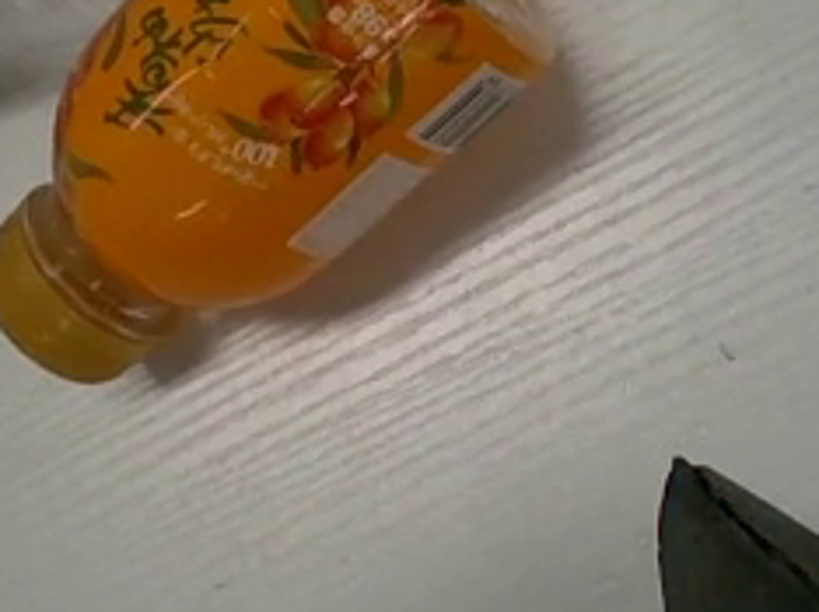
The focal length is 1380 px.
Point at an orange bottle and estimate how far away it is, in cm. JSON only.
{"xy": [334, 29], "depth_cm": 22.7}
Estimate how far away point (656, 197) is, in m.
0.278
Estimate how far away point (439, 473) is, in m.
0.286
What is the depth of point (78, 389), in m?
0.309
